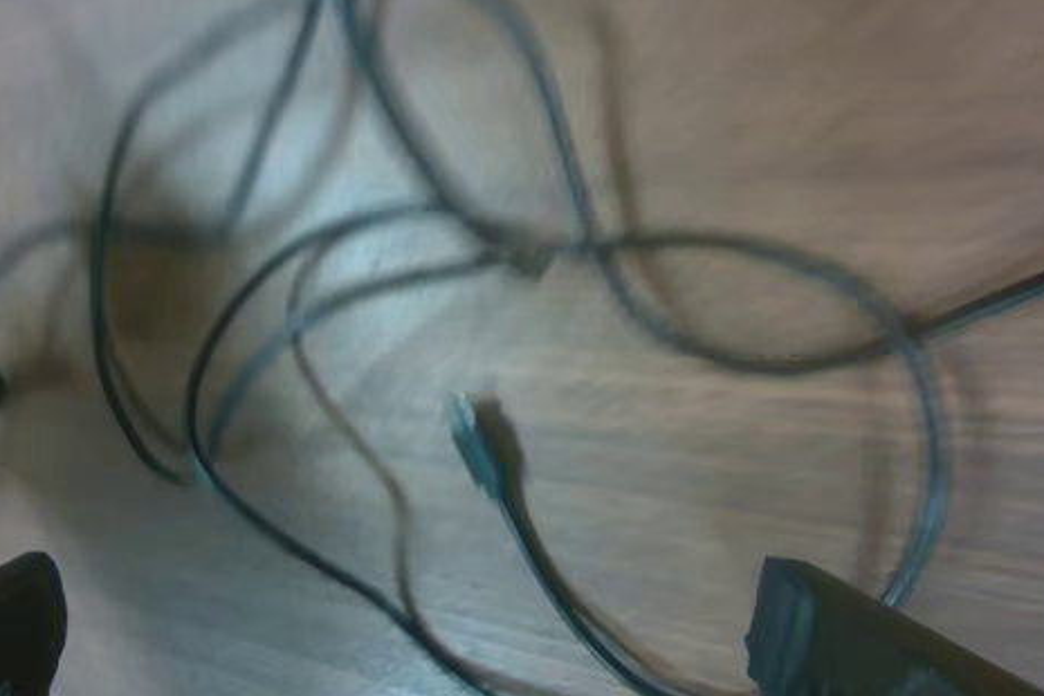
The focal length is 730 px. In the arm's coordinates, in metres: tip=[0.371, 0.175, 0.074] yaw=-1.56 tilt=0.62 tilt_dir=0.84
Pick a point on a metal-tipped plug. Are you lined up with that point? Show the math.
Metal-tipped plug: at (483, 432)
Where the gripper would land, going straight down: (592, 468)
Gap right in the picture ≈ -0.028 m
Gap up in the picture ≈ 0.006 m
Picture right, in the arm's axes = (cos(yaw), sin(yaw)) = (cos(-1.56), sin(-1.56)) = (0.011, -1.000)
Picture up, in the arm's axes = (-sin(yaw), cos(yaw)) = (1.000, 0.011)
Move = gap right × picture right + gap up × picture up = -0.028 × (0.011, -1.000) + 0.006 × (1.000, 0.011) = (0.006, 0.028) m
New position = tip + move = (0.371, 0.175) + (0.006, 0.028) = (0.377, 0.203) m
Distance to move = √(0.006² + 0.028²) = 0.029 m
Lined up (within 0.02 m)? 0.029 ≥ 0.02, so no
